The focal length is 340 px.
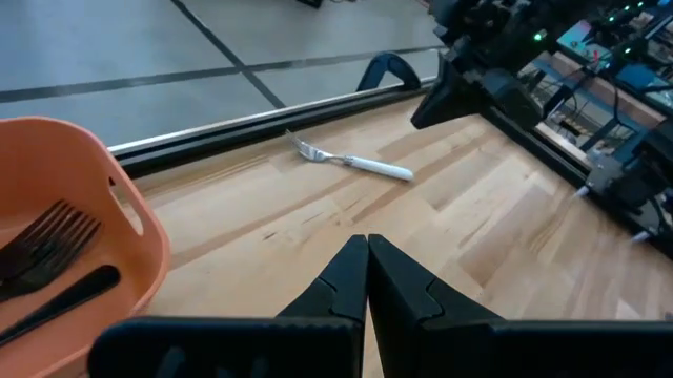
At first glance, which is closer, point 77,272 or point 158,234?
point 158,234

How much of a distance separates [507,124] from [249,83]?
5.445 feet

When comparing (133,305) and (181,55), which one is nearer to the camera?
(133,305)

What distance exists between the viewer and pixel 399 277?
2.93 inches

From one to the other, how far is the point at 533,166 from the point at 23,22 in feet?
7.469

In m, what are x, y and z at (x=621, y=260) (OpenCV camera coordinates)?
(0.410, 0.100, 0.487)

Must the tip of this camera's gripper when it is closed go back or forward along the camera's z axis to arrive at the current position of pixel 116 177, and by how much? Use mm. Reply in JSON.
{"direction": "forward", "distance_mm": 94}

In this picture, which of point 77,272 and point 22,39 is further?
point 22,39

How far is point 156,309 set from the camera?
23.2 centimetres

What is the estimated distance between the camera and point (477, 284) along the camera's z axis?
1.173 ft

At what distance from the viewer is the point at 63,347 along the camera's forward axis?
0.654 feet

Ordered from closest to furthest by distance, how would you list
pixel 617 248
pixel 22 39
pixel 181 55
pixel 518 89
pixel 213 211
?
pixel 518 89 < pixel 213 211 < pixel 617 248 < pixel 22 39 < pixel 181 55

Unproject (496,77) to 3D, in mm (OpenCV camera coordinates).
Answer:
(131, -95, 280)

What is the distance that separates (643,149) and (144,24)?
7.821 ft

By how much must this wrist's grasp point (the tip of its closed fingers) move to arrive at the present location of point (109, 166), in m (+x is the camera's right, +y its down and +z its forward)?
(-0.149, -0.035, 0.096)

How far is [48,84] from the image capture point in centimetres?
144.4

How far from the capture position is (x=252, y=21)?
8.402 ft

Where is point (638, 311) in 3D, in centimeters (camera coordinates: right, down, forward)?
(37.6, 15.0, 42.2)

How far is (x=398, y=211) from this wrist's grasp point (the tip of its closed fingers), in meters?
0.285

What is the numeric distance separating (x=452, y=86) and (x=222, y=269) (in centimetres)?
27.3

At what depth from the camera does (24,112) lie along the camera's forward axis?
1.310 m

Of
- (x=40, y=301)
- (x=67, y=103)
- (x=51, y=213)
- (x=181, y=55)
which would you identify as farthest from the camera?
(x=181, y=55)

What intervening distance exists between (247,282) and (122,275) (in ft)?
0.283

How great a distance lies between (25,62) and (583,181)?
207.6 centimetres

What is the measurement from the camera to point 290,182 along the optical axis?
0.359 metres

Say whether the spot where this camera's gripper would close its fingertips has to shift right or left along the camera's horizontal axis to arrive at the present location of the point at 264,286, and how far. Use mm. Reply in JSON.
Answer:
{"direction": "left", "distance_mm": 69}

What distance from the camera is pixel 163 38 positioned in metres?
1.976
